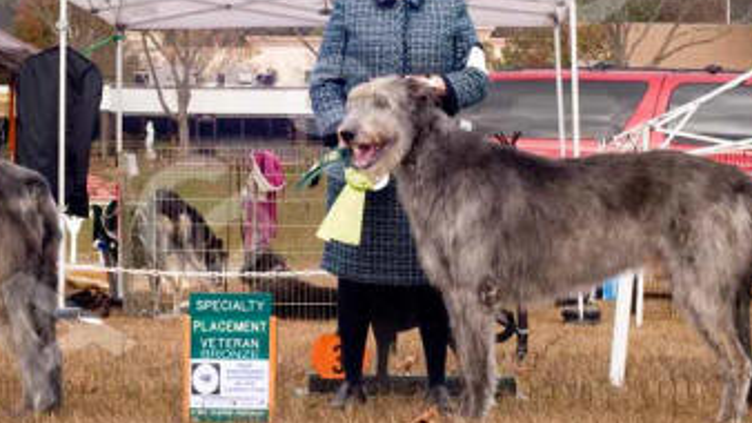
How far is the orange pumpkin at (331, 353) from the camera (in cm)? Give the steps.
Edge pixels: (309, 360), (372, 360)
Actual span ≈ 27.6 cm
Span in pixels = 372 - 309 = 63 px
Focal length ≈ 1740 px
Distance = focal length × actual span / span in pixels = 1740 × 27.6 / 63 = 762.3 cm
